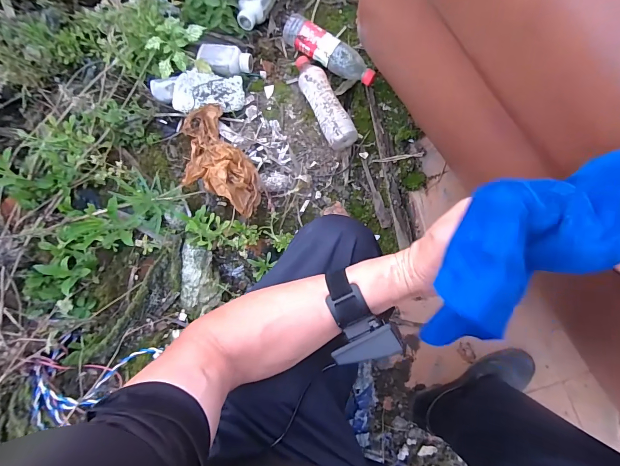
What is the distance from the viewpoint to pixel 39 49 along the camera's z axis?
2.448 ft

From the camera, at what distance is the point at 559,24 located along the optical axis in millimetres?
276

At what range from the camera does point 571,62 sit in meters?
0.283

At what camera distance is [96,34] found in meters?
0.795

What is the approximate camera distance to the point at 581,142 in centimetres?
31.1

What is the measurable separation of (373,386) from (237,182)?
1.729 feet

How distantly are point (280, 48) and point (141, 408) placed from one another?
832 millimetres

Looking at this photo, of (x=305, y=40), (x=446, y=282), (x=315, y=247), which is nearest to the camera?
(x=446, y=282)

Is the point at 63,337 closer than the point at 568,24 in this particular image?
No

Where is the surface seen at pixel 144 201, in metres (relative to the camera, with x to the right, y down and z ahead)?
(-0.322, -0.061, 0.662)

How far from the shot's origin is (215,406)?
0.924 feet

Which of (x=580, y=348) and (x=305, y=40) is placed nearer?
(x=580, y=348)

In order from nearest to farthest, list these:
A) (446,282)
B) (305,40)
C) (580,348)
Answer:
(446,282) < (580,348) < (305,40)

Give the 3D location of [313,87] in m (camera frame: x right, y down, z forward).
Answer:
(0.007, -0.321, 0.751)

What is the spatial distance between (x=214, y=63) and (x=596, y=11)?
716 mm

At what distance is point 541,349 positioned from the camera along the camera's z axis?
746mm

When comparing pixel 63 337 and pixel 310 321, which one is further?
pixel 63 337

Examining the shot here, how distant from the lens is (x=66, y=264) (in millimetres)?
697

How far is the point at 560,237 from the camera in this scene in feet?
0.826

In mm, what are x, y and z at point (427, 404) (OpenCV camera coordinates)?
(235, 343, 681)

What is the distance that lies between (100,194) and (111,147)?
0.115 meters

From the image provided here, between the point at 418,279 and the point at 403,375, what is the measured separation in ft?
1.763

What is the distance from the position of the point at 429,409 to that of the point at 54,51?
111.2 centimetres
